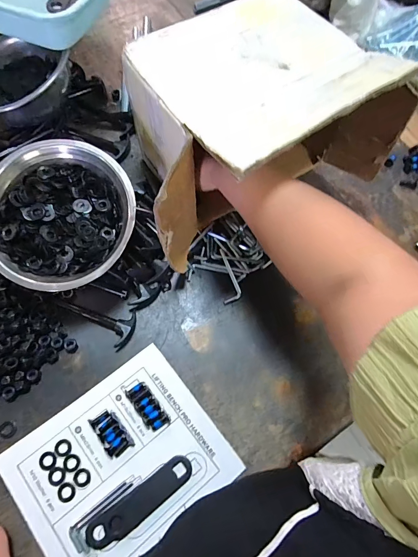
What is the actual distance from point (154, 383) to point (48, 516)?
18.0 centimetres

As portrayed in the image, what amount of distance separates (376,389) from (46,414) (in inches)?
14.53

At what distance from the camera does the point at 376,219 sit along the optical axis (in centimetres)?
55.0

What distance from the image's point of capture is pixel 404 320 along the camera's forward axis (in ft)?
0.770

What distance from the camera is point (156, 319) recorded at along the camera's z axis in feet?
1.501

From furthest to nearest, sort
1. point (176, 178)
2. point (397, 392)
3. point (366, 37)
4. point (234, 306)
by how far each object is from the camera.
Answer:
point (366, 37)
point (234, 306)
point (176, 178)
point (397, 392)

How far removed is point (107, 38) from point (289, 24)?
0.416 metres

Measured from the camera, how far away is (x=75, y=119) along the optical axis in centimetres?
57.4

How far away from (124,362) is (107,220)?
18.8 cm

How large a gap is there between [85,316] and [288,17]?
457mm

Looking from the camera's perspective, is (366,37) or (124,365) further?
(366,37)

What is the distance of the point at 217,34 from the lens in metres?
0.414

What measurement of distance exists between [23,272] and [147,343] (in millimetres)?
177

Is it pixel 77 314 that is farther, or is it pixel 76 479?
pixel 77 314

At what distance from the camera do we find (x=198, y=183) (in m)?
0.435

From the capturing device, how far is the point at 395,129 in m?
0.436

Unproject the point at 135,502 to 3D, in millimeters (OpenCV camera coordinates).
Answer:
(-84, 256, 374)

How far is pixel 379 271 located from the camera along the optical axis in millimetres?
287

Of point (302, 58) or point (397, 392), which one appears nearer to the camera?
point (397, 392)

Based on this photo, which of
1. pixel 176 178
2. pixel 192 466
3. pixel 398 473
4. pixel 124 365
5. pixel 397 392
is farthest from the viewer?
pixel 124 365

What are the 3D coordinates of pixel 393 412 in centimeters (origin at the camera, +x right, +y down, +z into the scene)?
(12.1, 8.9, 22.3)

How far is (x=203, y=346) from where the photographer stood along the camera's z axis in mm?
451

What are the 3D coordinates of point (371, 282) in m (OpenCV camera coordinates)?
(0.137, 0.004, 0.288)
